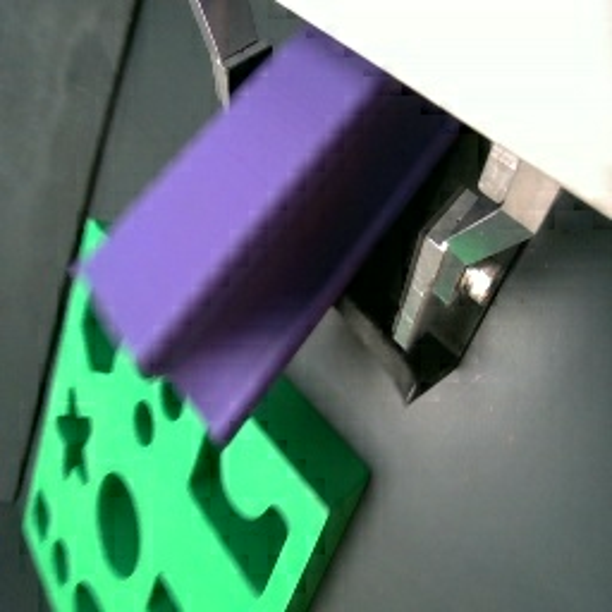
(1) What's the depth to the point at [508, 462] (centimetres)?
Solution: ~16.7 cm
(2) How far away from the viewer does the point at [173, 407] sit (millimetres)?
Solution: ~229 mm
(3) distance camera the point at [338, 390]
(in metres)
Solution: ~0.215 m
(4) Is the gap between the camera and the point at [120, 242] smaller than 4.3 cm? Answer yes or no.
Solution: no
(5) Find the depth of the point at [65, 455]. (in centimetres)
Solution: ~29.2 cm
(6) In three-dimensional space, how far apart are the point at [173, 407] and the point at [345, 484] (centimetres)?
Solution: ~11.1 cm
